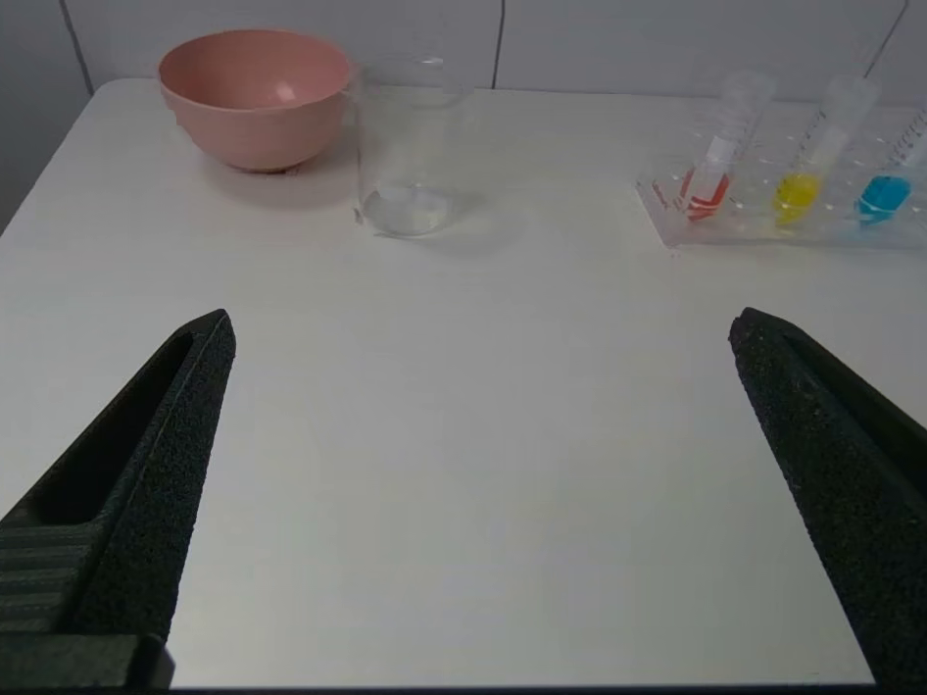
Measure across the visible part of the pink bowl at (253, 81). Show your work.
Actual span ~ 12.7 cm
Opposite edges: (165, 100), (344, 100)
Span in the image = 344 - 165 = 179 px
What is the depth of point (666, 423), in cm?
36.9
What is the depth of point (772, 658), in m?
0.286
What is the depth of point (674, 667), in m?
0.282
